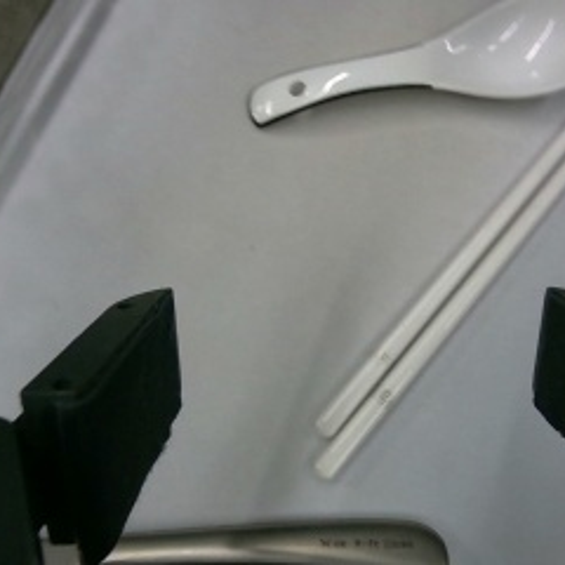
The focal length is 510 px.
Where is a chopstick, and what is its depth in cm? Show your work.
Pixel: (413, 344)
Edge pixels: (490, 215), (524, 244)
Span in the image = sqrt((524 - 490)**2 + (244 - 215)**2) = 45 px
True span ~ 1.6 cm
Distance = focal length * true span / span in the image = 510 * 1.6 / 45 = 18.1 cm
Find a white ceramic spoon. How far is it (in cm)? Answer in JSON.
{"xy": [535, 43], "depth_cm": 18.5}
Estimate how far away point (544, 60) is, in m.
0.183
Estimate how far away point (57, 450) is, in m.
0.064
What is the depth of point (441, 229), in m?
0.187
